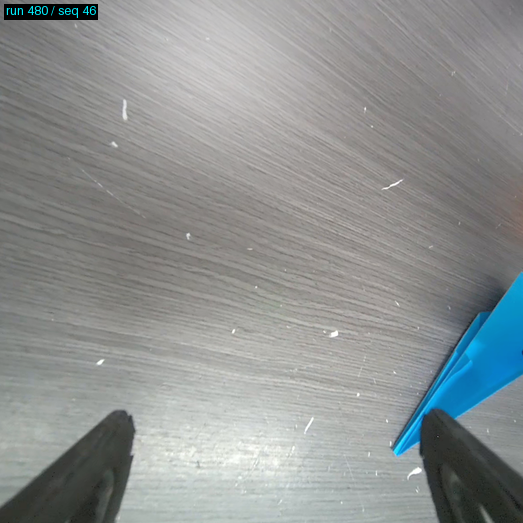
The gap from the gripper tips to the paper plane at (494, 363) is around 26.0 cm.
